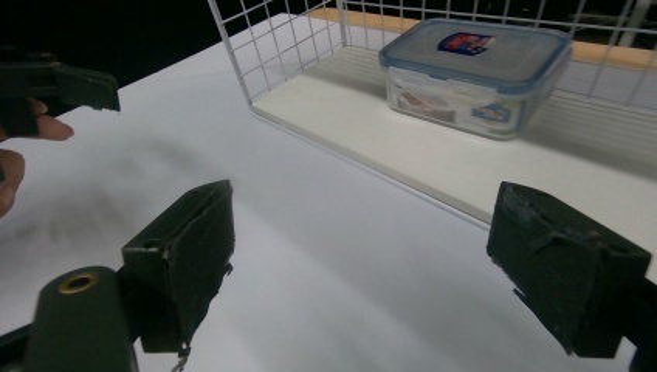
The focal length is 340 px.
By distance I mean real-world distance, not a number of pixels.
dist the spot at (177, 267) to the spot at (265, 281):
15.6cm
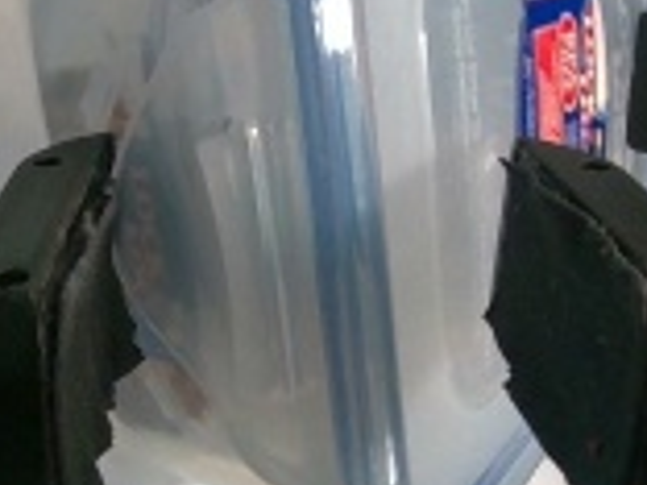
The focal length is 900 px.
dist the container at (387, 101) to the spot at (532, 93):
3.9cm
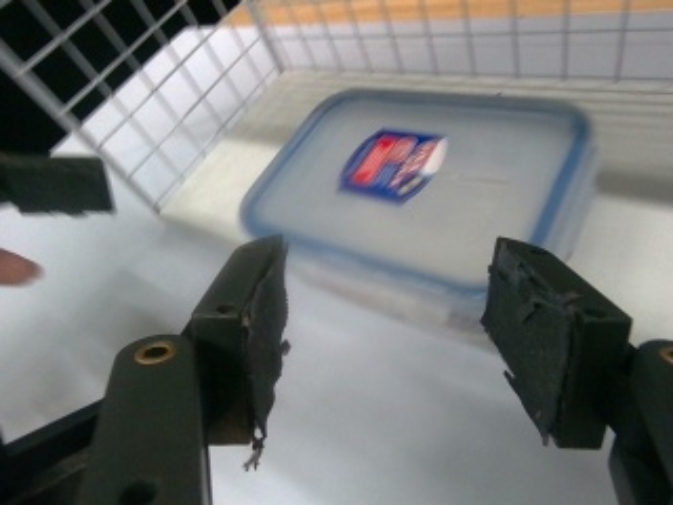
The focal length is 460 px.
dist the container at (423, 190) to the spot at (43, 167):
15.5cm
